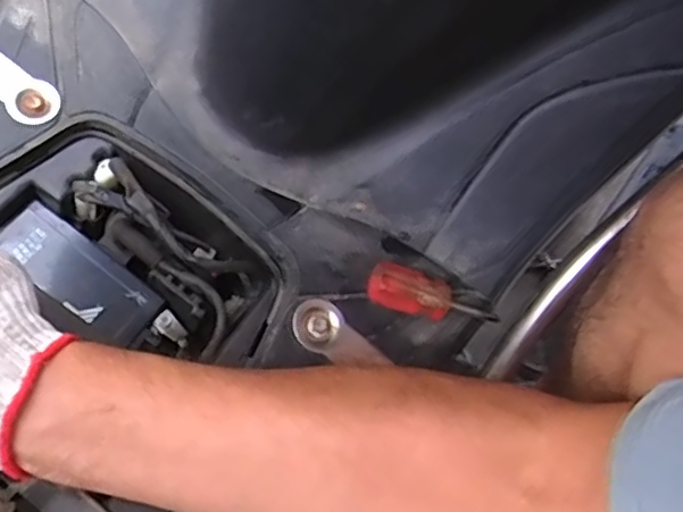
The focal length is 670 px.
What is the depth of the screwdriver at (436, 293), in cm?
42.8
